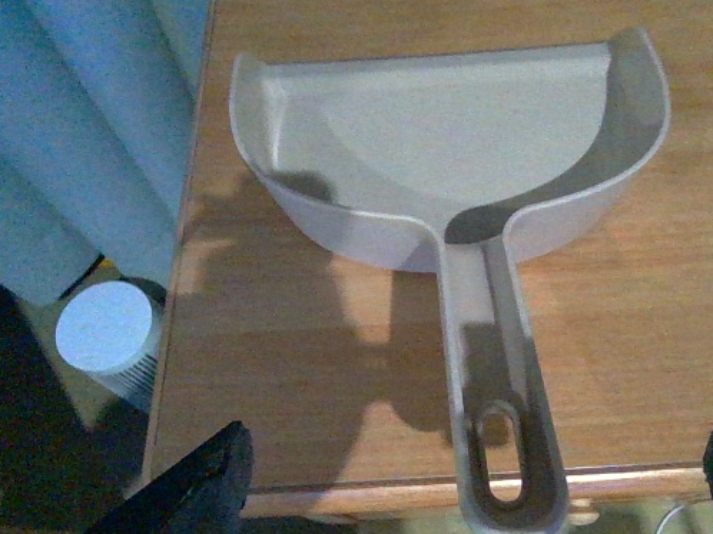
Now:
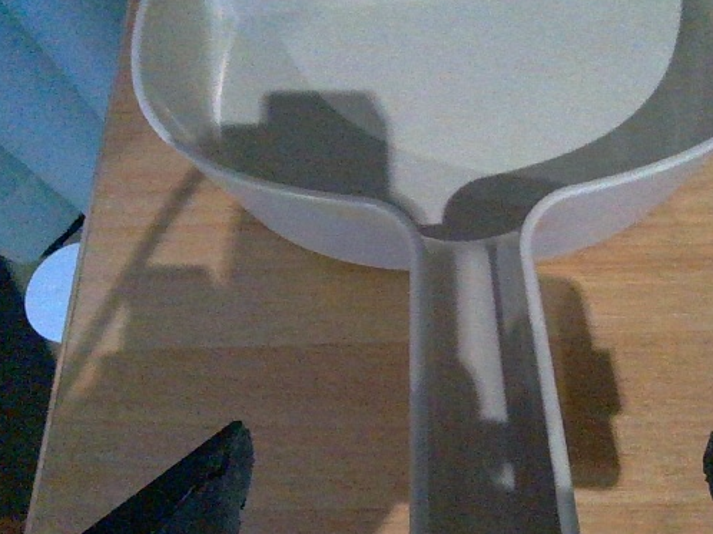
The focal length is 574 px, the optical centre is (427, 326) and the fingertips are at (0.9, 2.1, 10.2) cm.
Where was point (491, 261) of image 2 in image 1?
[484, 256]
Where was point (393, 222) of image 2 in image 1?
[420, 230]
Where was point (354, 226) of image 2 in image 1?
[392, 236]
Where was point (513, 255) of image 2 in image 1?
[497, 248]
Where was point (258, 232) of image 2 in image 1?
[311, 249]
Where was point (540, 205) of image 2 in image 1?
[515, 215]
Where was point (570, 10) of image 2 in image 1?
[529, 91]
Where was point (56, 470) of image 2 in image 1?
[167, 419]
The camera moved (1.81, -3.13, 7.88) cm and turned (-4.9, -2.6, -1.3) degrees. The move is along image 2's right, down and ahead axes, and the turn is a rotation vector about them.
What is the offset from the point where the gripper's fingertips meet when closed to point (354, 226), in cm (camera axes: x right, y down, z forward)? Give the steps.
Same point in image 1: (392, 236)
Lens distortion: small
Corrected for the turn = (392, 236) rotated by (4.9, 2.6, 1.3) degrees = (420, 185)
Parallax in x = 420 - 354 = 66 px
Pixels from centre = 420 - 427 = -7 px
Depth = (focal length · move right - pixels from centre · move ahead) / parallax = (574 · 1.81 - (-7) · 7.88) / 66 = (1038.94 - (-55.16)) / 66 = 1094.1 / 66 = 16.6 cm
Right of the camera = (x - centre x) · depth / focal length = (354 - 427) · 16.6 / 574 = -2.1 cm
Down from the camera = (y - centre y) · depth / focal length = (226 - 326) · 16.6 / 574 = -2.9 cm
Offset = (right, down, depth) - fingertips = (-2.1, -2.9, 16.6) - (0.9, 2.1, 10.2) = (-3.0, -5.0, 6.4) cm
Would the fingertips close on that exact spot? no
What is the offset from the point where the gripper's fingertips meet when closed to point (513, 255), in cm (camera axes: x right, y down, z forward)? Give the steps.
Same point in image 1: (497, 248)
Lens distortion: small
Corrected for the turn = (497, 248) rotated by (4.9, 2.6, 1.3) degrees = (527, 199)
Parallax in y = 199 - 255 = -56 px
Pixels from centre = 199 - 326 = -127 px
Depth = (focal length · move down - pixels from centre · move ahead) / parallax = (574 · (-3.13) - (-127) · 7.88) / (-56) = (-1796.62 - (-1000.76)) / (-56) = -795.86 / (-56) = 14.2 cm
Right of the camera = (x - centre x) · depth / focal length = (513 - 427) · 14.2 / 574 = 2.1 cm
Down from the camera = (y - centre y) · depth / focal length = (255 - 326) · 14.2 / 574 = -1.8 cm
Offset = (right, down, depth) - fingertips = (2.1, -1.8, 14.2) - (0.9, 2.1, 10.2) = (1.2, -3.9, 4.0) cm
Would the fingertips close on that exact spot? no
